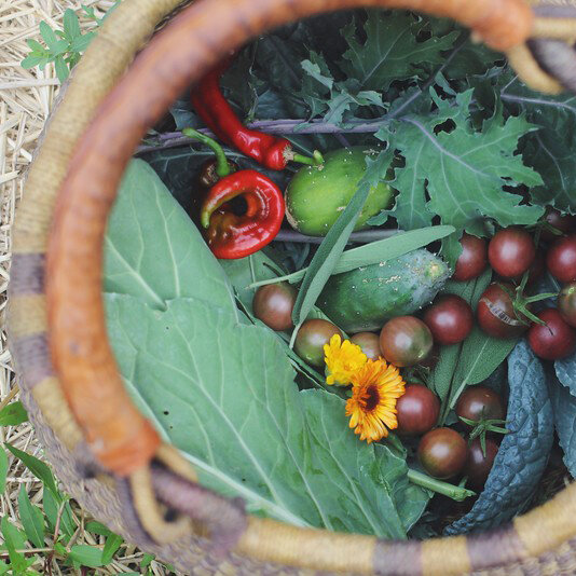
The dark cherry tomato seen at 498,313 — real length?
Answer: 1.1 inches.
What is the distance between the camera and the red chili pepper seen at 236,128?
1. 50.0 inches
2. 23.0 inches
Answer: 2.
What's the distance to the cucumber seen at 383,290 from the camera position?
1. 22.8 inches
2. 16.2 inches
Answer: 1.
